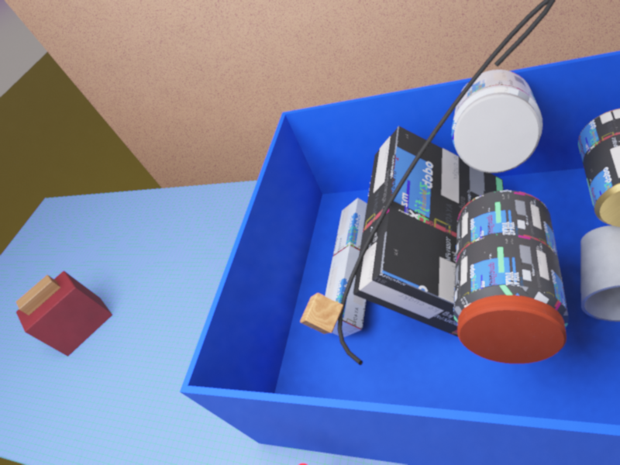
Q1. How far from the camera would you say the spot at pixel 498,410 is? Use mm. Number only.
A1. 449

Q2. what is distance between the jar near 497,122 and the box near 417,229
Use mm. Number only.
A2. 129

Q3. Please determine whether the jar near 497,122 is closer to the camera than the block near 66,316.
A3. yep

